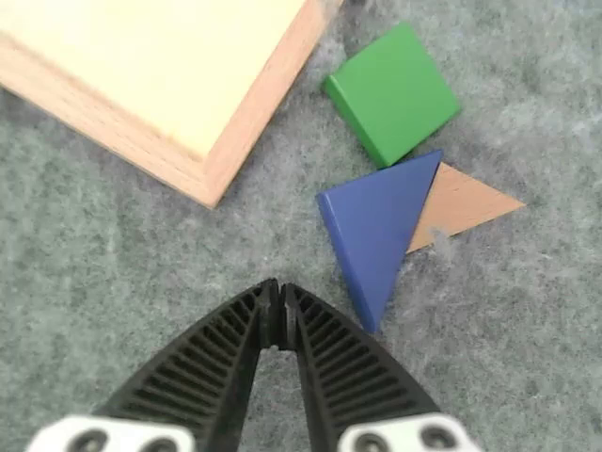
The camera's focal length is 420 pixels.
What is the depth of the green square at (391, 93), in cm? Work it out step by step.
Real span ≈ 3.6 cm
Opposite edges: (361, 51), (424, 139)
Span in the image = √((424 - 361)² + (139 - 51)²) = 108 px
Depth = focal length · real span / span in the image = 420 · 3.6 / 108 = 14.0 cm
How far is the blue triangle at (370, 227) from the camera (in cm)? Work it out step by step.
Real span ≈ 3.2 cm
Opposite edges: (319, 209), (409, 242)
Span in the image = √((409 - 319)² + (242 - 209)²) = 96 px
Depth = focal length · real span / span in the image = 420 · 3.2 / 96 = 14.0 cm
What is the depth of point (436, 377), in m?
0.151
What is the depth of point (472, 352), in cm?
15.6
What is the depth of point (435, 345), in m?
0.150
